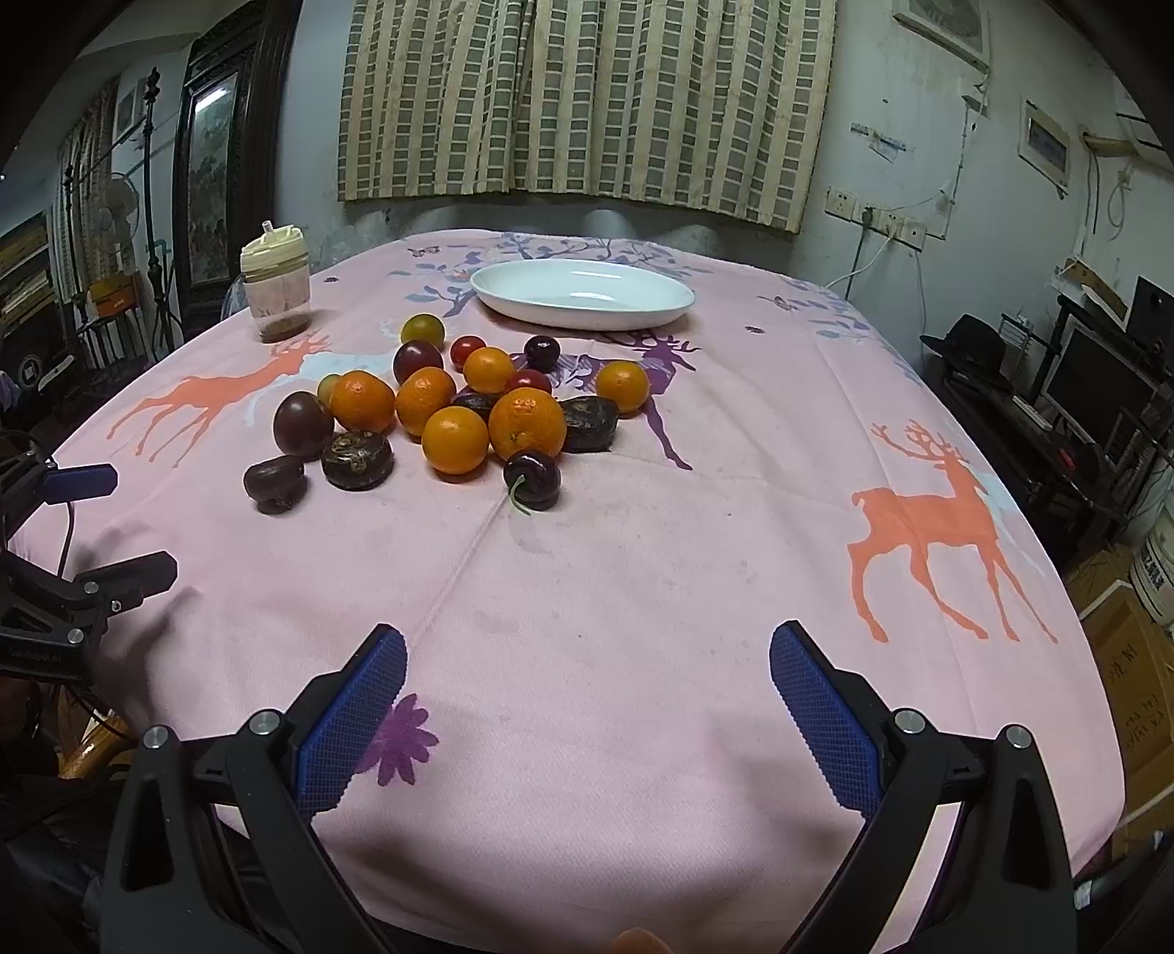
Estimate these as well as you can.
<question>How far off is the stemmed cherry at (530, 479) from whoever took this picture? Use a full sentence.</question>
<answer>The camera sees the stemmed cherry at (530, 479) at a depth of 22.1 cm.</answer>
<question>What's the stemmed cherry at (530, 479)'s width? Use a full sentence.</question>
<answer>A gripper closing on the stemmed cherry at (530, 479) needs an opening of about 2.8 cm.</answer>
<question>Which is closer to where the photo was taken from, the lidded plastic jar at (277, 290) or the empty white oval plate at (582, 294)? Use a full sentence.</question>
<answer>In the comparison between the lidded plastic jar at (277, 290) and the empty white oval plate at (582, 294), the closer to the camera is the lidded plastic jar.</answer>
